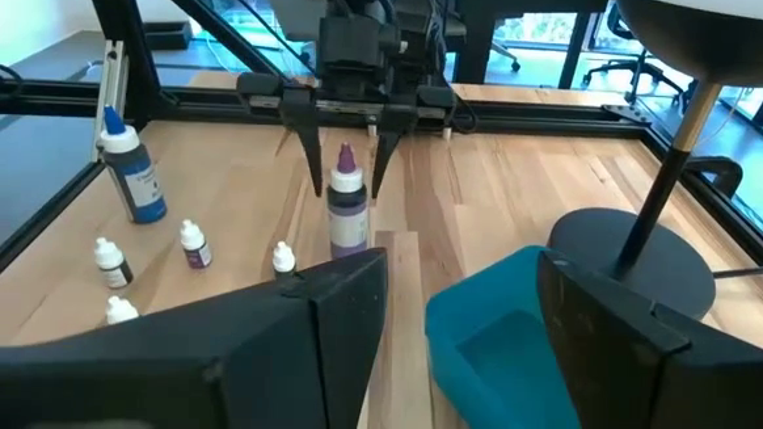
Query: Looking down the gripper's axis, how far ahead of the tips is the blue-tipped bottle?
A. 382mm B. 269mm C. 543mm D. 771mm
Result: B
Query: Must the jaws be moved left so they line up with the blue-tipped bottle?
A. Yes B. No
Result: A
